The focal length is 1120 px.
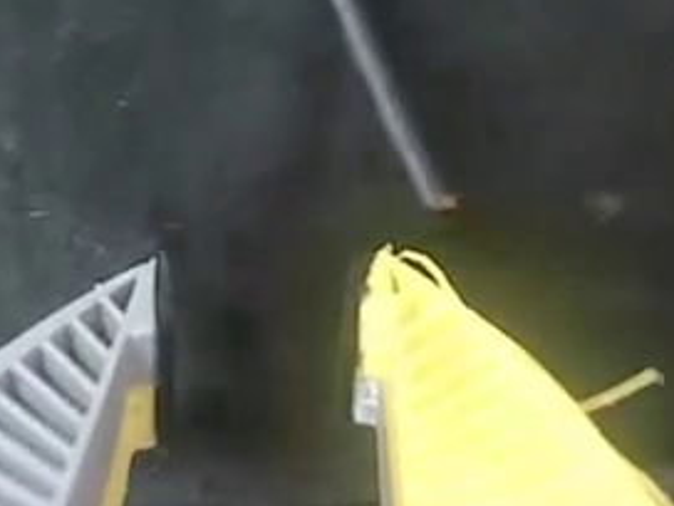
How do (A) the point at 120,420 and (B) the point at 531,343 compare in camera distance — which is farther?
(B) the point at 531,343

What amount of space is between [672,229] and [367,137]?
1.36 inches

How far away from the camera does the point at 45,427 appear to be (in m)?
0.098

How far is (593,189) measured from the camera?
4.92 inches

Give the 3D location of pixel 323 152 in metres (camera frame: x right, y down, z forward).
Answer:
(-0.002, -0.011, 0.126)

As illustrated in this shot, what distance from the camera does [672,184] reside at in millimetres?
124

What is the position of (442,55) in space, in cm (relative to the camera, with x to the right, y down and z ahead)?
(1.2, -2.2, 12.4)

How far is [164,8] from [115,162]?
18 mm

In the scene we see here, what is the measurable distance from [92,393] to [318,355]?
35 mm

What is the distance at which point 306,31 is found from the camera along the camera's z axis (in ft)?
0.406

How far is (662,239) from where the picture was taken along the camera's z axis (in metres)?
0.125

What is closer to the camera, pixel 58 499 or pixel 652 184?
pixel 58 499

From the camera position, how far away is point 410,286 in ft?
0.372

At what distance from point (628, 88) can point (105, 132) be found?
0.191 feet

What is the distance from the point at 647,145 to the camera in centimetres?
12.4

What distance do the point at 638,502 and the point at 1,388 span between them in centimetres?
5.5

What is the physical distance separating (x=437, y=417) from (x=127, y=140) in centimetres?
4.9

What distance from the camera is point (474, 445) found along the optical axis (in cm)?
10.0

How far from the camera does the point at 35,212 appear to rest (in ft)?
0.424

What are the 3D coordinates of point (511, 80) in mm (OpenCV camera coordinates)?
(19, -19, 124)

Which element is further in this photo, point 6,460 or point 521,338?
point 521,338
